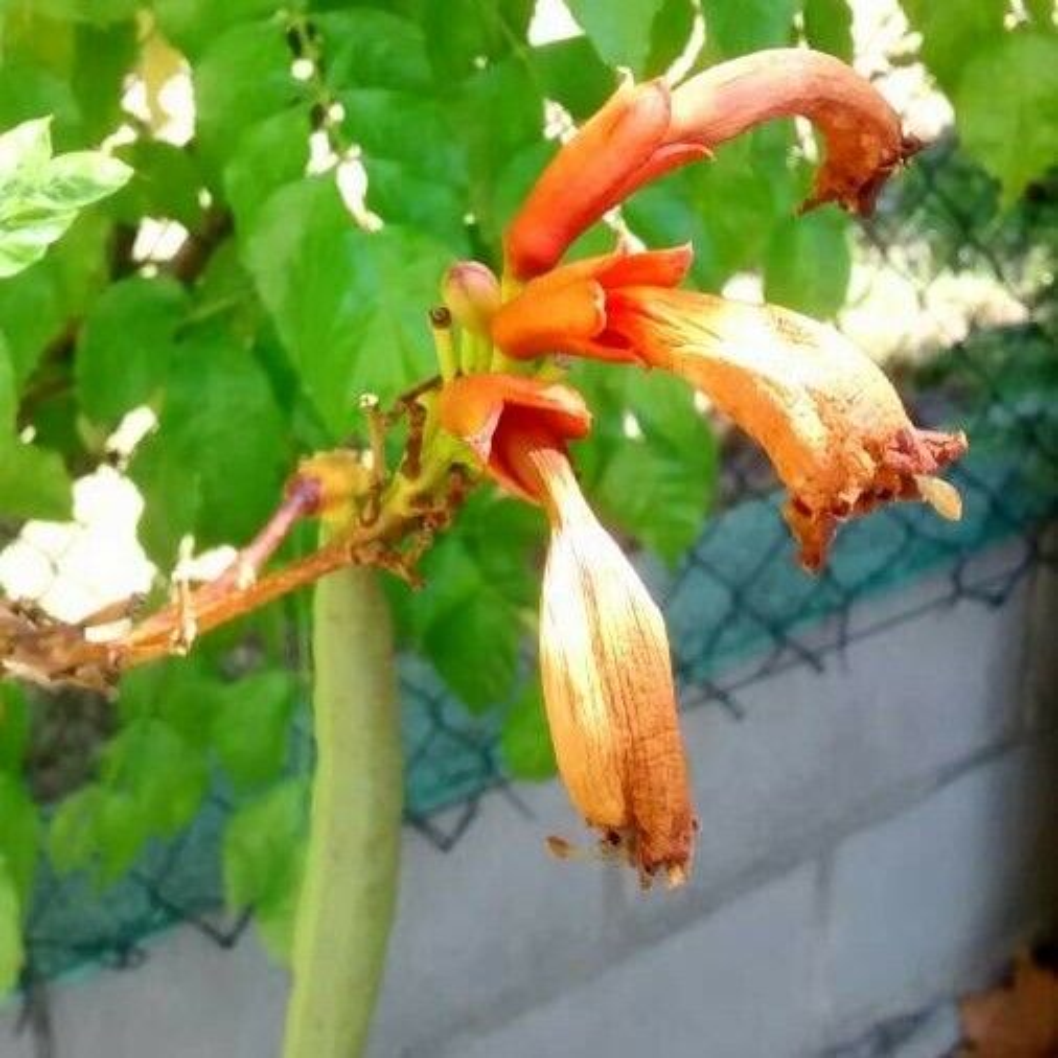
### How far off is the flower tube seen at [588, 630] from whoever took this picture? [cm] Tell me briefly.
About 36.6 cm.

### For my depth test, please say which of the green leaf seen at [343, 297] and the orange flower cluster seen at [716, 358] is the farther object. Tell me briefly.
My answer is the green leaf.

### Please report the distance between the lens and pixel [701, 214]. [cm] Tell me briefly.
Roughly 66.6 cm.

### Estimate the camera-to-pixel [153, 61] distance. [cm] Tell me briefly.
That's 73.1 cm.

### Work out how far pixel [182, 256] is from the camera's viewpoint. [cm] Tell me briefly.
About 73.5 cm.

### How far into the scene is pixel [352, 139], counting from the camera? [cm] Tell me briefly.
Around 58.5 cm.

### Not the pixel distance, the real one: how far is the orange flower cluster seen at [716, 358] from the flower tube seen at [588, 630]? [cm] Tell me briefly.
I'd say 3.5 cm.

